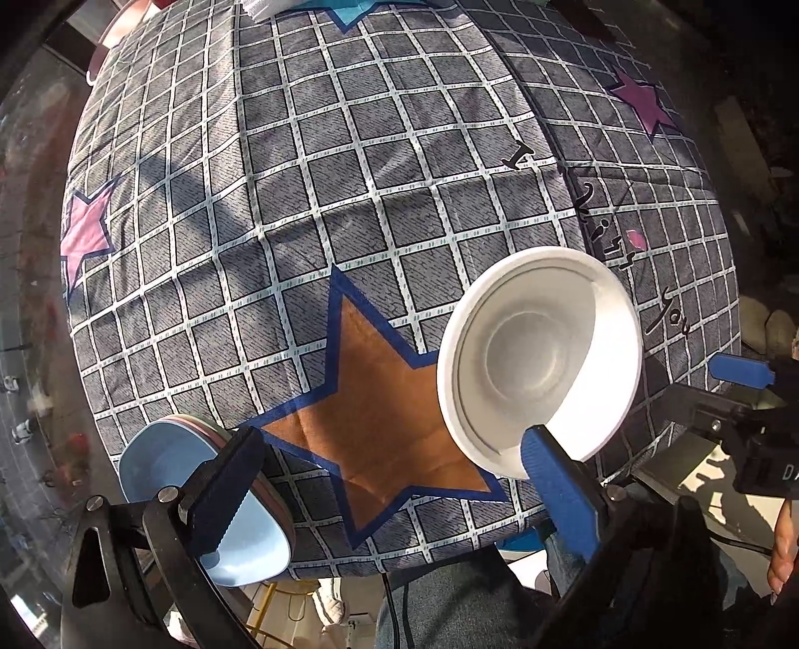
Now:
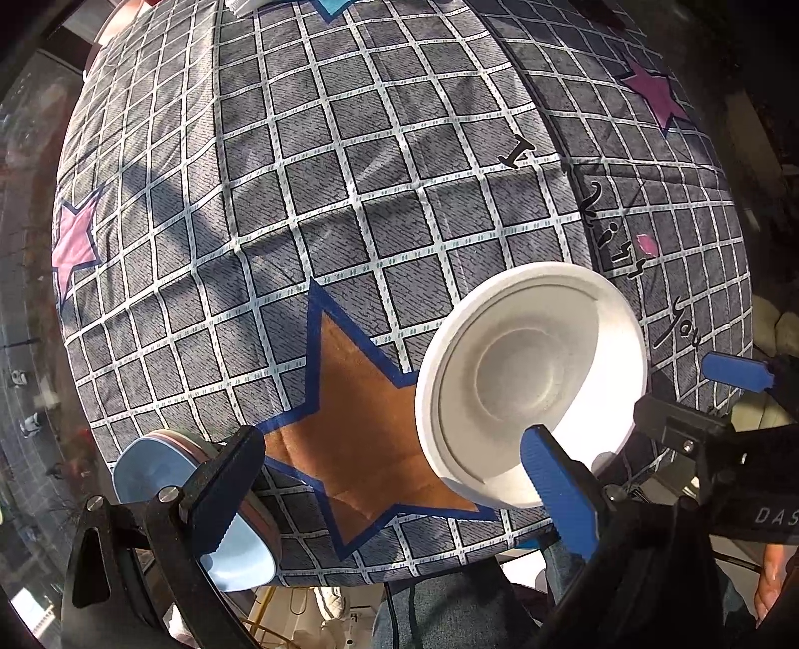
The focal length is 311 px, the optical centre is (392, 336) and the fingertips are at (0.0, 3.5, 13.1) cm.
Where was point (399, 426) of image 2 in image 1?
[414, 406]
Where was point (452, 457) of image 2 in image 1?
[471, 430]
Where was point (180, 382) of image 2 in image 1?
[194, 367]
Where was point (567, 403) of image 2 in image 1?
[568, 385]
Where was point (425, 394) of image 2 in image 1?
[446, 370]
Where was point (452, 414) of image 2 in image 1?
[468, 391]
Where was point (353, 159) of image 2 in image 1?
[371, 158]
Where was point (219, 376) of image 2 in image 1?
[237, 360]
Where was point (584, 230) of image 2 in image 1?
[578, 225]
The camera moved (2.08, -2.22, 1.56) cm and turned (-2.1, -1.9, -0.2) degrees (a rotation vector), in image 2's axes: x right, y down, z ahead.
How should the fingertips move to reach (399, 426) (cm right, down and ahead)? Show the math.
Same point in image 1: (414, 406)
Lens distortion: small
With the camera's turn undone = (414, 406) rotated by (2.1, 1.9, 0.2) degrees = (424, 394)
Parallax in y = 394 - 426 = -32 px
Pixels from centre = 394 - 336 = 58 px
Depth = (focal length × move down - pixels from centre × move ahead) / parallax = (311 × (-2.22) - 58 × 1.56) / (-32) = (-690.42 - 90.48) / (-32) = -780.9 / (-32) = 24.4 cm
Right of the camera ≈ 0.6 cm
Down from the camera ≈ 7.3 cm
Offset = (right, down, depth) - fingertips = (0.6, 7.3, 24.4) - (0.0, 3.5, 13.1) = (0.6, 3.8, 11.3) cm
Between the fingers? no
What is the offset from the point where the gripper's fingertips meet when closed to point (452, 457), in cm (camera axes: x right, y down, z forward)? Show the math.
Same point in image 1: (471, 430)
Lens distortion: too large to triangulate
Depth ≈ 18.2 cm
Right of the camera ≈ 3.8 cm
Down from the camera ≈ 7.6 cm
Offset = (right, down, depth) - fingertips = (3.8, 7.6, 18.2) - (0.0, 3.5, 13.1) = (3.8, 4.1, 5.1) cm
Between the fingers? no
